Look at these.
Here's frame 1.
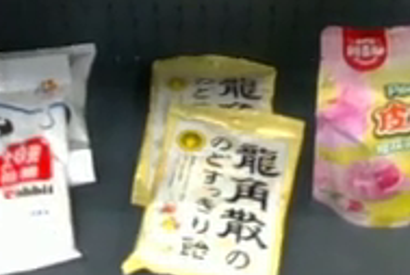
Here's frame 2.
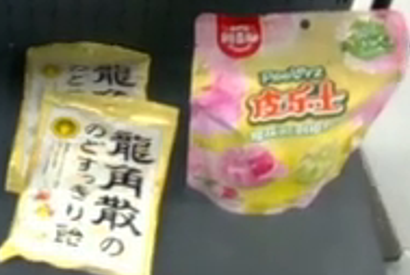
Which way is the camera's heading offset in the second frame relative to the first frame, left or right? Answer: right
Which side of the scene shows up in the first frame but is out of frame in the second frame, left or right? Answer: left
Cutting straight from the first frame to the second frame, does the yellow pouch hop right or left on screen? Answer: left
